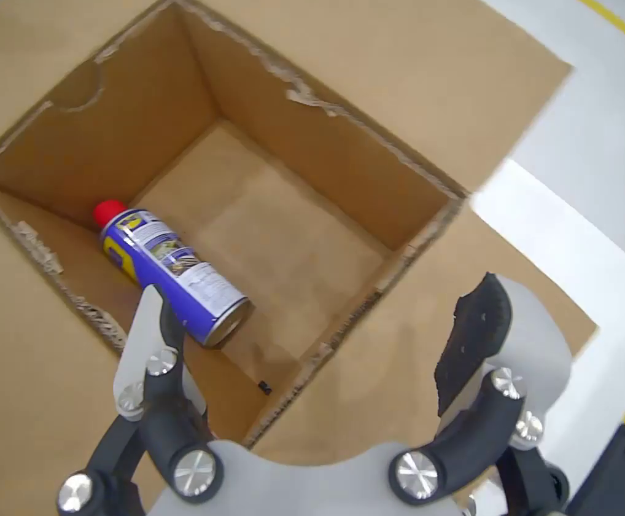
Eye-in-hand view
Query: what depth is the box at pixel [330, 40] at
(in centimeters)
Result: 22.3 cm.
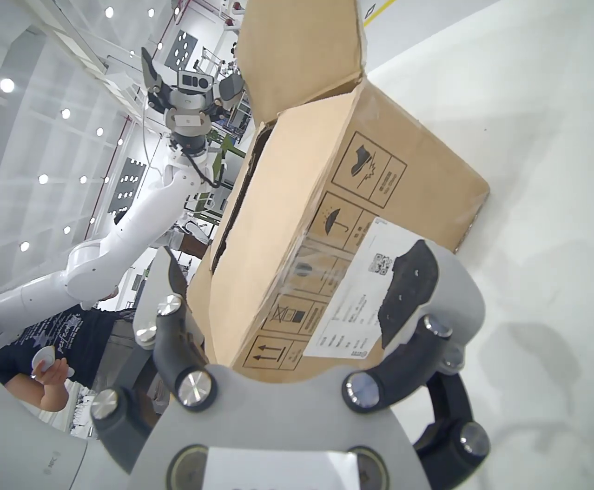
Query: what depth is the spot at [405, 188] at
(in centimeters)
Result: 14.3 cm.
